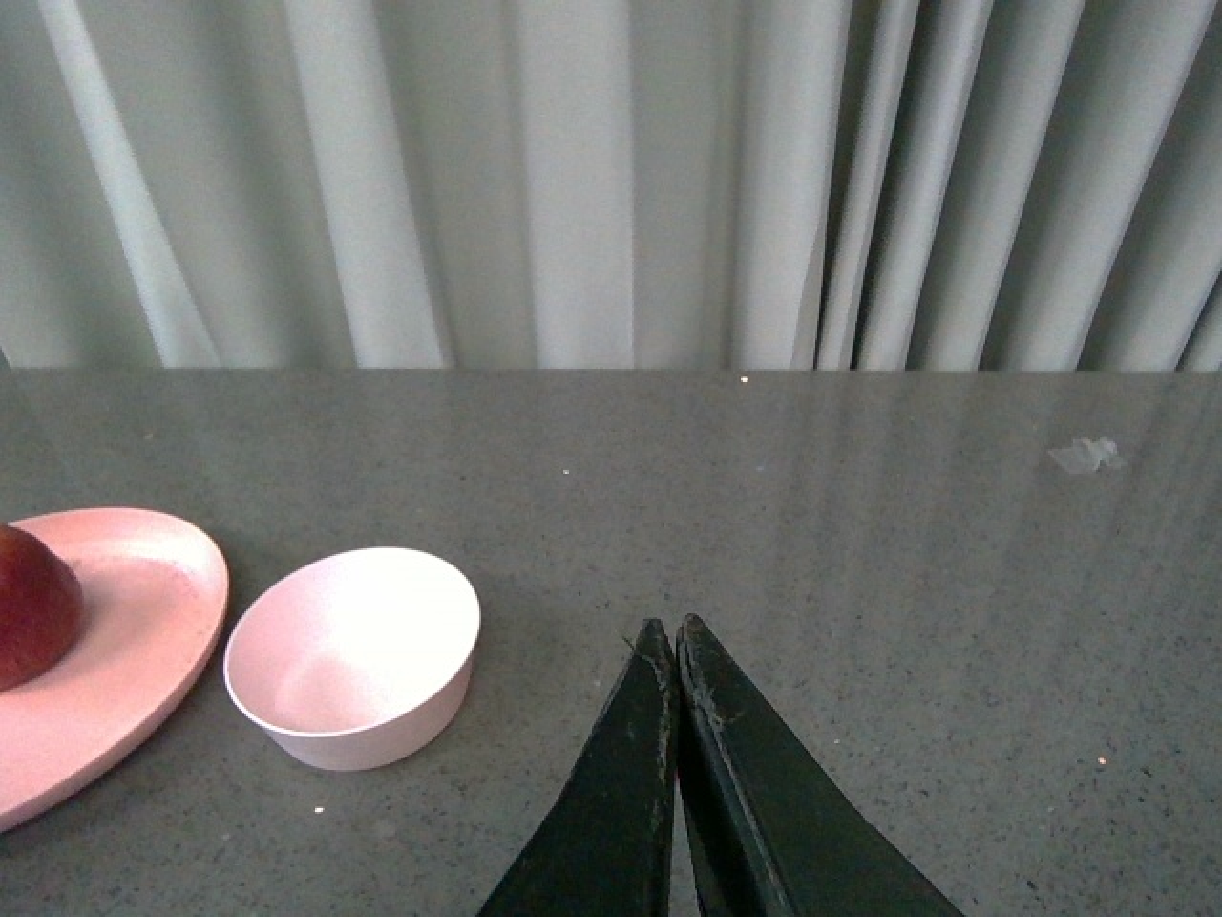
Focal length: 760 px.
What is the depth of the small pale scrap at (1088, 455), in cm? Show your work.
Actual size: about 5.4 cm
Opposite edges: (1051, 455), (1119, 455)
Apparent size = 1119 - 1051 = 68 px
Depth = focal length * actual size / apparent size = 760 * 5.4 / 68 = 60.4 cm
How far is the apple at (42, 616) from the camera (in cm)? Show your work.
Actual size: about 6.7 cm
Opposite edges: (42, 543), (42, 673)
Apparent size = 673 - 543 = 130 px
Depth = focal length * actual size / apparent size = 760 * 6.7 / 130 = 39.2 cm
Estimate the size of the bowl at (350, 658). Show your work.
Actual size: about 11.8 cm
Opposite edges: (274, 740), (450, 564)
Apparent size = sqrt((450 - 274)^2 + (740 - 564)^2) = 249 px
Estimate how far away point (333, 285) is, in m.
0.70
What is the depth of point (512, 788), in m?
0.34
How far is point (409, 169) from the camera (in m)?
0.62
